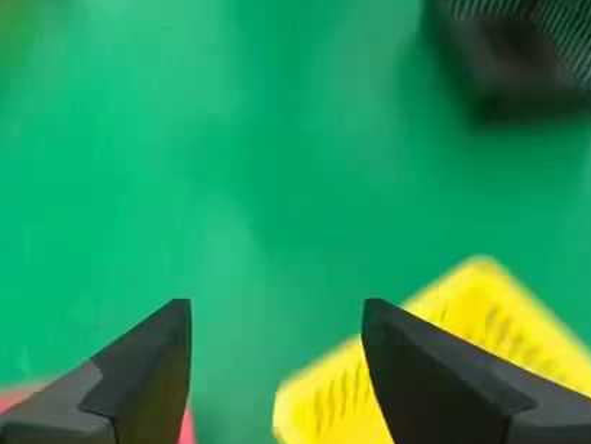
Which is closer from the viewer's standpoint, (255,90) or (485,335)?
(485,335)

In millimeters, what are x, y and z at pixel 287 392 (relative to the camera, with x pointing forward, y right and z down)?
(187, -4, 68)

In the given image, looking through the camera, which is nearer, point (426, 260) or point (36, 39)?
point (426, 260)

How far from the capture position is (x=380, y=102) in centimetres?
36.1

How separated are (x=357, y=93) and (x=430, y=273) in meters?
0.15

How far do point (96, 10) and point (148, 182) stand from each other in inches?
8.40

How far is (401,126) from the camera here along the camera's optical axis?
34.7 centimetres

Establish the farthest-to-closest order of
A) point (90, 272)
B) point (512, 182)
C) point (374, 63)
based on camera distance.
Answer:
point (374, 63)
point (512, 182)
point (90, 272)

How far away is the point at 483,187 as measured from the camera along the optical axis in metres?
0.32

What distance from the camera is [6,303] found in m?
0.25

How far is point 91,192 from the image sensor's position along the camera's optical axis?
11.82 inches

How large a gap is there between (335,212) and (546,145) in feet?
0.51

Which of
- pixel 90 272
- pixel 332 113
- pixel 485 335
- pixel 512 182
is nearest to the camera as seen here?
pixel 485 335

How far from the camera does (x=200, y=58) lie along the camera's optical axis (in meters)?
0.38

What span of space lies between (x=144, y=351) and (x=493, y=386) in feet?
0.17

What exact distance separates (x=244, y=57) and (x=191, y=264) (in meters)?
0.19

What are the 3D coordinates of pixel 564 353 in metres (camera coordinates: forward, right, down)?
(0.193, 0.103, 0.051)

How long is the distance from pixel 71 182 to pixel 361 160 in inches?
7.78

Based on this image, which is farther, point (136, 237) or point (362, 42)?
point (362, 42)

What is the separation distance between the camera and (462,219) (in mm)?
303

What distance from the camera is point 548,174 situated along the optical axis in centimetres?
32.7

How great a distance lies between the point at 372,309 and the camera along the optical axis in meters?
0.10

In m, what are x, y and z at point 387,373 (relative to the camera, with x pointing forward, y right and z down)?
(0.093, 0.017, 0.029)
